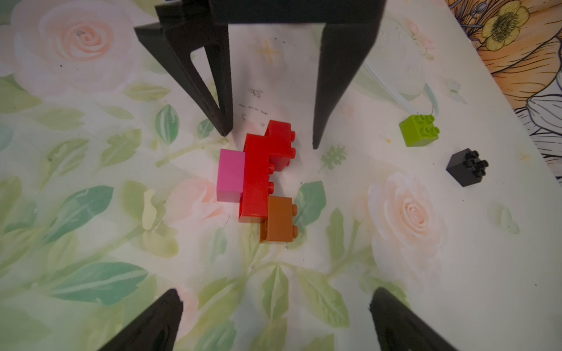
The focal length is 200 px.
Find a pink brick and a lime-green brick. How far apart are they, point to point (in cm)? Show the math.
Pink brick: at (231, 161), depth ~ 14.8 cm
Lime-green brick: at (420, 132), depth ~ 23.5 cm
Offset in the image plane ~ 21.1 cm
Depth offset = 23.5 - 14.8 = 8.7 cm
Total distance = sqrt(offset in the image plane**2 + depth offset**2) = sqrt(21.1**2 + 8.7**2) = 22.8 cm
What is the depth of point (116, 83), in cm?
17.4
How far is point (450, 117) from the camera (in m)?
0.291
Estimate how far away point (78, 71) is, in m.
0.168
